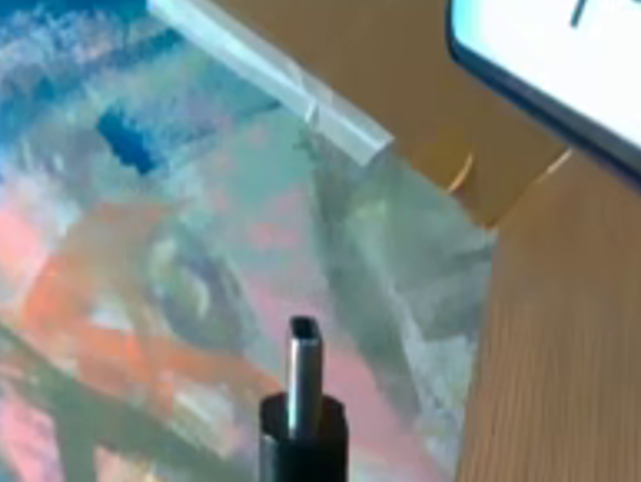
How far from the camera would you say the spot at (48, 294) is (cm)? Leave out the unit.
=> 102.8
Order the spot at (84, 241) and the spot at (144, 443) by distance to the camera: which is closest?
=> spot at (84, 241)
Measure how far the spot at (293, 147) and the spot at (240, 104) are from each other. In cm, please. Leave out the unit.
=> 5.4
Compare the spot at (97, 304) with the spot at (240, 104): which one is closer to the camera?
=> spot at (240, 104)
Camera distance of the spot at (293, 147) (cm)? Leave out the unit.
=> 86.7
